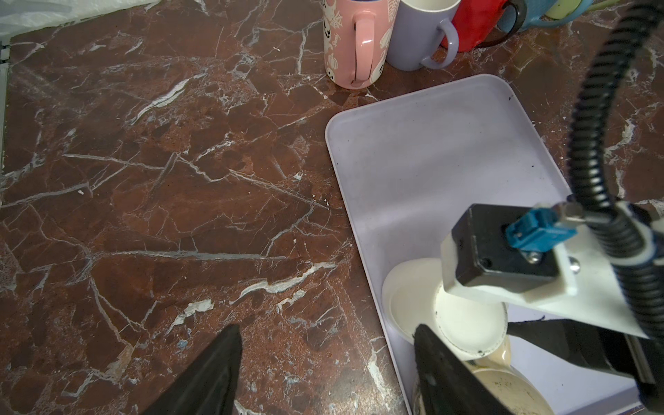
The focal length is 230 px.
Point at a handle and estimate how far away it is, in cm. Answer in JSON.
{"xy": [446, 28], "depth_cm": 27.5}
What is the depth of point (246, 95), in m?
0.338
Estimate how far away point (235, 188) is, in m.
0.301
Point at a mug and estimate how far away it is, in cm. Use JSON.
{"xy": [358, 23], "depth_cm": 22.9}
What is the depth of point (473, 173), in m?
0.303
